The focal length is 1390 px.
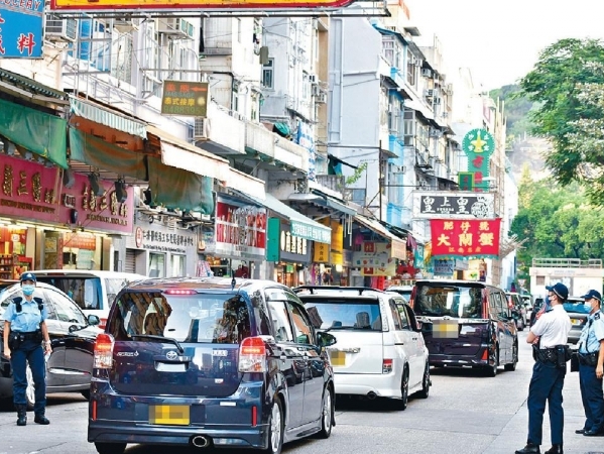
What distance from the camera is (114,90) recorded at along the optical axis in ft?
98.8

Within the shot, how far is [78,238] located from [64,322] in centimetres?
1209

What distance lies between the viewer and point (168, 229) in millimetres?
35970

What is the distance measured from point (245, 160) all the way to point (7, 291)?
2444cm

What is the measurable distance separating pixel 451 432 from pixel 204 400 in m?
5.07

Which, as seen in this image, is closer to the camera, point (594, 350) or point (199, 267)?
point (594, 350)

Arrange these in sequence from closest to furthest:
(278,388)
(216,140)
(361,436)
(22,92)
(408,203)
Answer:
(278,388)
(361,436)
(22,92)
(216,140)
(408,203)

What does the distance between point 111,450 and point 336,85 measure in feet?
157

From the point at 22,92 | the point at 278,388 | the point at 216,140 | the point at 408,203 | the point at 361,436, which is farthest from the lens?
the point at 408,203

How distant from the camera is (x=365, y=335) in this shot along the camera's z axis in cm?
1870

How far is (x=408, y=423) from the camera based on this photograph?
17248 mm

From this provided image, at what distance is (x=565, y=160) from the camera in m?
50.9

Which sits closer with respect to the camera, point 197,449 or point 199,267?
point 197,449

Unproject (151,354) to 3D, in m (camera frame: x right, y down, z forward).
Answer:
(-1.30, 1.10, 11.99)

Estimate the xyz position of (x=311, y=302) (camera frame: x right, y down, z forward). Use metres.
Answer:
(0.12, 1.03, 19.03)

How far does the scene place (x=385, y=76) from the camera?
64.8 metres

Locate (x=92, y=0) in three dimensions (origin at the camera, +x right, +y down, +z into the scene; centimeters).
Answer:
(-324, -349, 2143)

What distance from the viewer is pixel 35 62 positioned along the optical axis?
25129 mm

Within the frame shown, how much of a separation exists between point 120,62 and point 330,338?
17.9 meters

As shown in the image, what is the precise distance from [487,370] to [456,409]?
9220 millimetres

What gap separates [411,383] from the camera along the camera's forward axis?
794 inches

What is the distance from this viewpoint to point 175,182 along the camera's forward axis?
100 feet

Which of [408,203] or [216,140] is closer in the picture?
[216,140]
